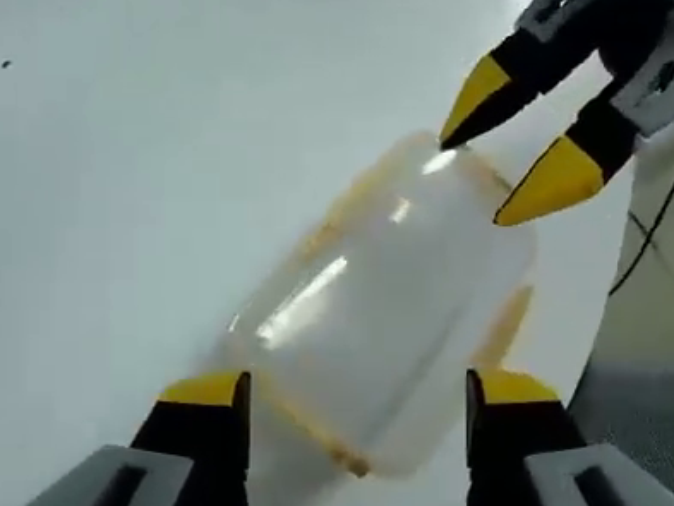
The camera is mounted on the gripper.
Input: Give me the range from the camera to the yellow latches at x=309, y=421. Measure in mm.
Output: It's about 203 mm away.
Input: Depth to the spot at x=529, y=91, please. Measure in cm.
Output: About 13.5 cm.
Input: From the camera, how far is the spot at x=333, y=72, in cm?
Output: I'd say 28.5 cm.
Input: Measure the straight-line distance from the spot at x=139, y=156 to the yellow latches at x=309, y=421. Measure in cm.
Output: Looks like 20.6 cm.
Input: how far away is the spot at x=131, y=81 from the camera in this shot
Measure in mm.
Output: It's roughly 238 mm from the lens.
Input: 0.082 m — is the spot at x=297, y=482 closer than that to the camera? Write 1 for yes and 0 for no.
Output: 0
